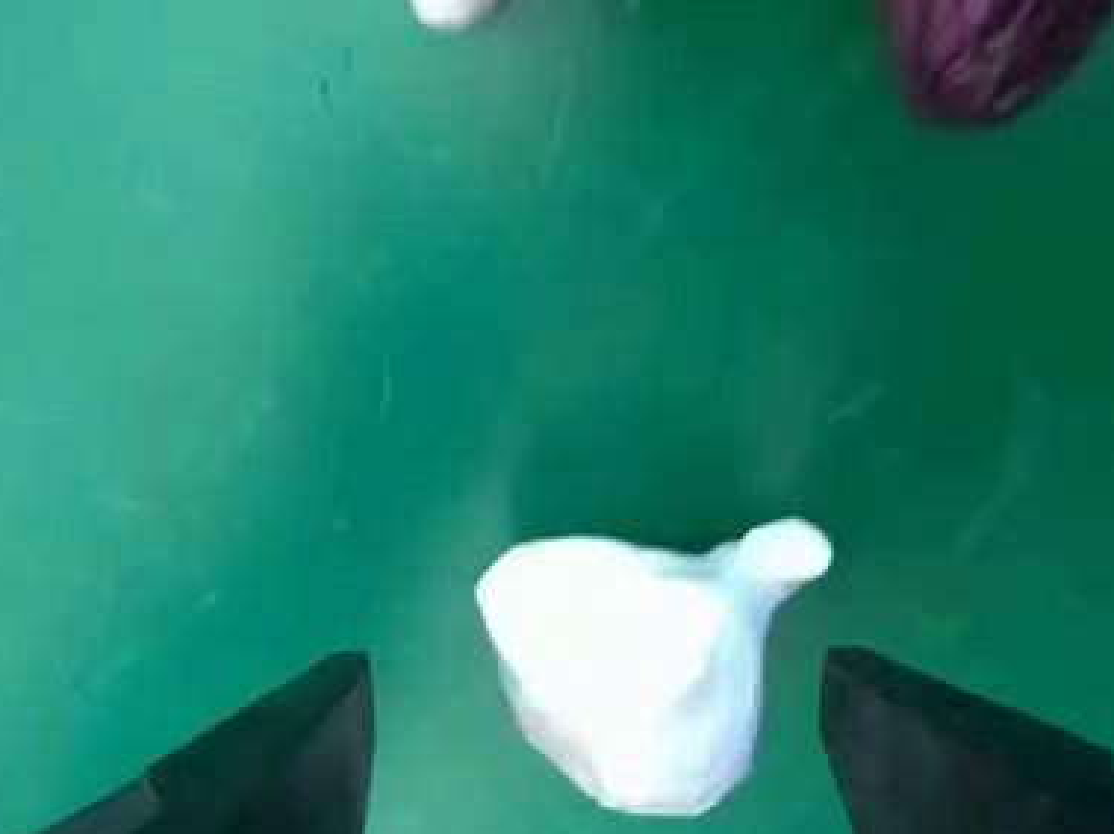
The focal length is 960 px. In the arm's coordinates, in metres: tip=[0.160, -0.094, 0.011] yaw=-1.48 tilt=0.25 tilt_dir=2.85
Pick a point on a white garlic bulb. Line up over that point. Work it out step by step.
White garlic bulb: at (646, 664)
Where the gripper would land: (594, 705)
Error right in the picture ≈ 0.006 m
Error up in the picture ≈ 0.010 m
Picture right, in the arm's axes = (cos(yaw), sin(yaw)) = (cos(-1.48), sin(-1.48)) = (0.091, -0.996)
Picture up, in the arm's axes = (-sin(yaw), cos(yaw)) = (0.996, 0.091)
Move = error right * picture right + error up * picture up = 0.006 * (0.091, -0.996) + 0.010 * (0.996, 0.091) = (0.011, -0.005) m
Target = tip + move = (0.160, -0.094) + (0.011, -0.005) = (0.171, -0.099) m
Length of the move = sqrt(0.011^2 + (-0.005)^2) = 0.012 m
Lined up to begin with (within 0.02 m)? 0.012 < 0.02, so yes
